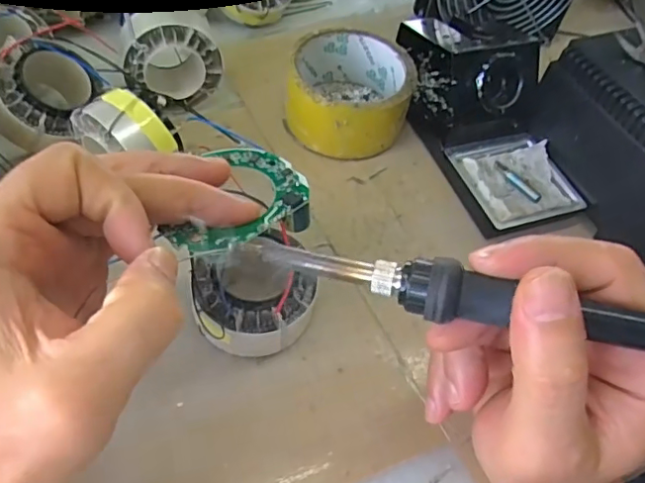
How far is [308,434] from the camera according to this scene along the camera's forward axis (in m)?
0.280

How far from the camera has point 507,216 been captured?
0.349m

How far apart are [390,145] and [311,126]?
0.059m

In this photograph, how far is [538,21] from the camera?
468 mm

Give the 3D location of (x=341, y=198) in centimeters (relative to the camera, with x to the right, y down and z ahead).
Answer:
(1.3, -2.8, 37.0)

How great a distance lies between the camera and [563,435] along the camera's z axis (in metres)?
0.178

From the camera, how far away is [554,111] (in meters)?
0.373

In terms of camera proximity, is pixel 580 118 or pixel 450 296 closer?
pixel 450 296

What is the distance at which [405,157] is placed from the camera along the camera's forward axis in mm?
397

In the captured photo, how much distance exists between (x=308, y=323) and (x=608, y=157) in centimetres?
20.7

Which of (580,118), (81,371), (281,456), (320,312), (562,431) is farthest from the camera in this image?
(580,118)

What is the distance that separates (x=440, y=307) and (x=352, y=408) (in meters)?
0.119

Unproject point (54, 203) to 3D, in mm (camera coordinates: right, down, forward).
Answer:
(-87, -12, 186)

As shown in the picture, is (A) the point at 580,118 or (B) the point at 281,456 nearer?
(B) the point at 281,456

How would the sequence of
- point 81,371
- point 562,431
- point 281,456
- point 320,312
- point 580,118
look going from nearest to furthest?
point 81,371 → point 562,431 → point 281,456 → point 320,312 → point 580,118

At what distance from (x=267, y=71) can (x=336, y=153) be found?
0.348ft

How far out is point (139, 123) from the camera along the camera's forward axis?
308 millimetres

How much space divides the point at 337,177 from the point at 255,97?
99mm

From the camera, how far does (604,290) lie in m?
0.188

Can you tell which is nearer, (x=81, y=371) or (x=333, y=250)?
(x=81, y=371)

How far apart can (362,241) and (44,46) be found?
8.86 inches

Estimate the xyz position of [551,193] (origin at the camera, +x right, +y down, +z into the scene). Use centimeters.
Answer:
(14.8, -3.1, 36.7)

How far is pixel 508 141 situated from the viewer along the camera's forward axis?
0.394 m
